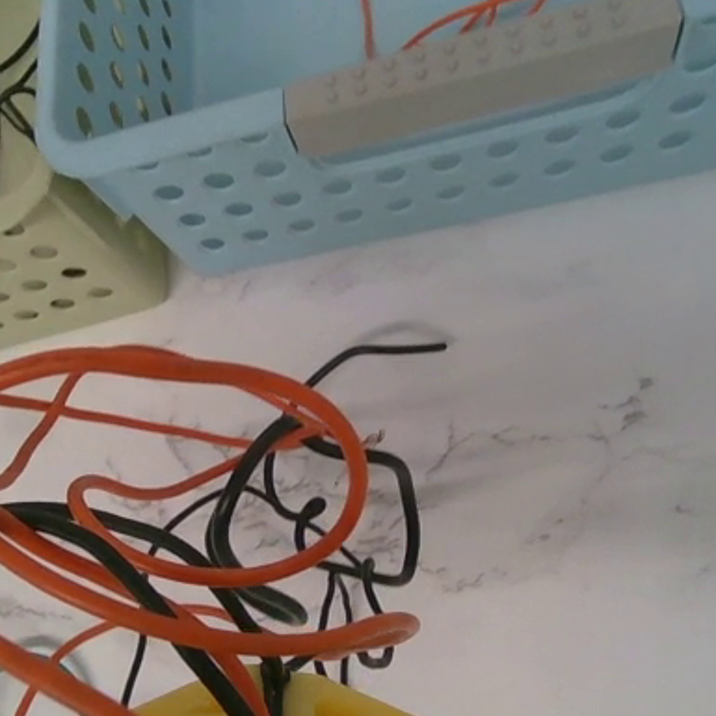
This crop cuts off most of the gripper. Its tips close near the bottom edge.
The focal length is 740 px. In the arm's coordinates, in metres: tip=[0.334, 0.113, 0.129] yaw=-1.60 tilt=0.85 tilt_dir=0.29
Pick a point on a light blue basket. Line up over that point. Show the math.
Light blue basket: pixel (166, 69)
Where the gripper would land: (419, 695)
Offset right in the picture ≈ -0.071 m
Offset up in the picture ≈ 0.210 m
Picture right, in the arm's axes = (cos(yaw), sin(yaw)) = (cos(-1.60), sin(-1.60)) = (-0.029, -1.000)
Picture up, in the arm's axes = (-sin(yaw), cos(yaw)) = (1.000, -0.029)
Move = offset right · picture right + offset up · picture up = -0.071 · (-0.029, -1.000) + 0.210 · (1.000, -0.029) = (0.212, 0.065) m
New position = tip + move = (0.334, 0.113) + (0.212, 0.065) = (0.546, 0.178) m
Length of the move = √(0.212² + 0.065²) = 0.222 m
Lined up before moving (within 0.02 m)? 0.222 ≥ 0.02, so no
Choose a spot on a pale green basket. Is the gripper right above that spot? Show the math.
Pale green basket: pixel (26, 265)
Where the gripper would land: (419, 695)
Offset right in the picture ≈ -0.094 m
Offset up in the picture ≈ 0.116 m
Picture right, in the arm's axes = (cos(yaw), sin(yaw)) = (cos(-1.60), sin(-1.60)) = (-0.029, -1.000)
Picture up, in the arm's axes = (-sin(yaw), cos(yaw)) = (1.000, -0.029)
Move = offset right · picture right + offset up · picture up = -0.094 · (-0.029, -1.000) + 0.116 · (1.000, -0.029) = (0.119, 0.091) m
New position = tip + move = (0.334, 0.113) + (0.119, 0.091) = (0.453, 0.204) m
Length of the move = √(0.119² + 0.091²) = 0.150 m
Lined up (within 0.02 m)? 0.150 ≥ 0.02, so no
